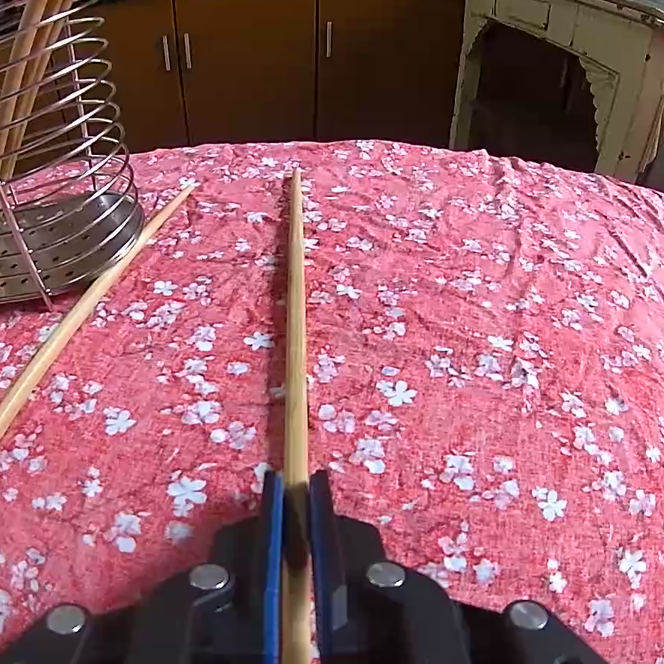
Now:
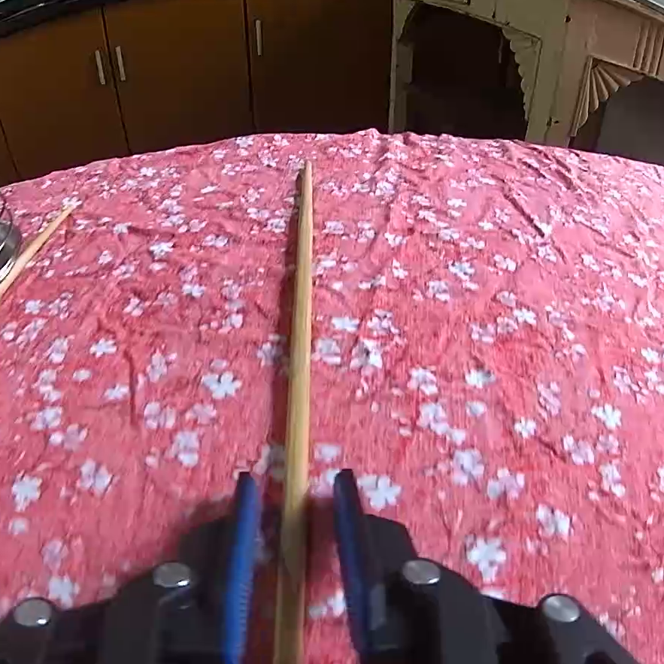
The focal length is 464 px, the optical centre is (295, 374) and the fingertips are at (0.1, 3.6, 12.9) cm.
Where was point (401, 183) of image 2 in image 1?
[521, 209]
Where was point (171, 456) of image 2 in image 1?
[355, 462]
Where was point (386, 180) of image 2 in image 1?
[507, 204]
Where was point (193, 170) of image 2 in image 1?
[318, 167]
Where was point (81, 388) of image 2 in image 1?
[240, 382]
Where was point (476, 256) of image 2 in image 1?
[597, 289]
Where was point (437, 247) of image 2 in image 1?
[564, 277]
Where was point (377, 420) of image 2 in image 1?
[542, 438]
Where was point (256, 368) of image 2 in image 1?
[428, 379]
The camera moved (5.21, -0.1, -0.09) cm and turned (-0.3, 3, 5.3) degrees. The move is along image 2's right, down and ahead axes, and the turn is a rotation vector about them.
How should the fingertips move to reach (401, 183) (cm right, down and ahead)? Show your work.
Match in image 1: (521, 209)
Lens distortion: too large to triangulate
Depth ≈ 25.0 cm
Right of the camera ≈ 6.2 cm
Down from the camera ≈ -11.2 cm
From the fingertips = (right, down, depth) - fingertips = (6.2, -11.2, 25.0) - (0.1, 3.6, 12.9) = (6.1, -14.8, 12.1) cm
Between the fingers? no
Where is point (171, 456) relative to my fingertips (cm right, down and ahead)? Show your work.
Match in image 1: (355, 462)
Lens distortion: small
With the camera's turn undone = (355, 462) rotated by (0.3, -3, -5.3) degrees = (338, 454)
Disparity in x = 338 - 171 = 167 px
Pixels from centre = 338 - 295 = 43 px
Depth = (focal length × move right - pixels from centre × move ahead) / disparity = (464 × 5.21 - 43 × (-0.09)) / 167 = (2417.44 - (-3.87)) / 167 = 2421.31 / 167 = 14.5 cm
Right of the camera = (x - centre x) × depth / focal length = (171 - 295) × 14.5 / 464 = -3.9 cm
Down from the camera = (y - centre y) × depth / focal length = (456 - 374) × 14.5 / 464 = 2.6 cm
From the fingertips = (right, down, depth) - fingertips = (-3.9, 2.6, 14.5) - (0.1, 3.6, 12.9) = (-4.0, -1.0, 1.6) cm
Between the fingers? no
